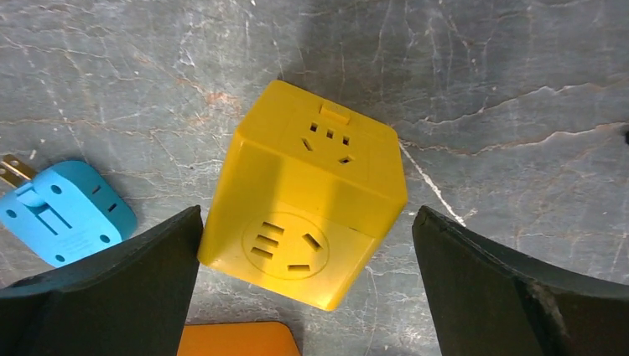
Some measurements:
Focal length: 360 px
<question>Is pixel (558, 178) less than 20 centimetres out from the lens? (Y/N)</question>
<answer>Y</answer>
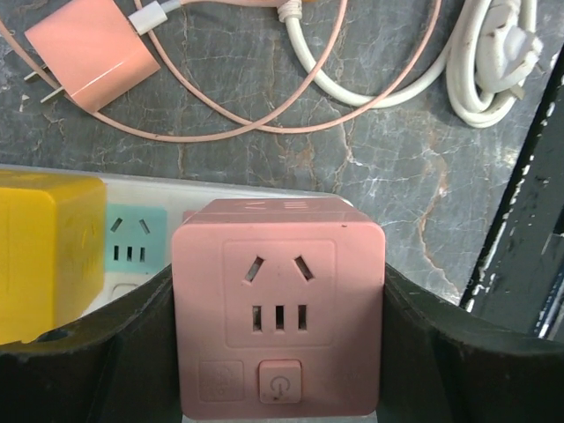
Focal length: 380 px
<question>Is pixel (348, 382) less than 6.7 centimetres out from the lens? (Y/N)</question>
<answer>N</answer>
